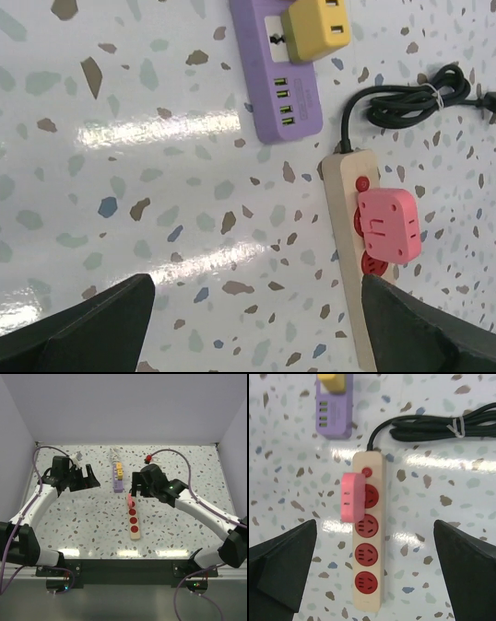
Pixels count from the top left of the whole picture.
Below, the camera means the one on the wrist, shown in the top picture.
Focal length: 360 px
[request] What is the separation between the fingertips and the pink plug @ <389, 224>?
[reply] Close to 19.3 cm.
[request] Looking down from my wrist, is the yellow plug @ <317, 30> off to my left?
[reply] no
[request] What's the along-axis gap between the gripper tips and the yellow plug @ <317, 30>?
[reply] Something like 18.7 cm.
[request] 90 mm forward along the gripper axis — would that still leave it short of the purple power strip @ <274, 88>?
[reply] yes
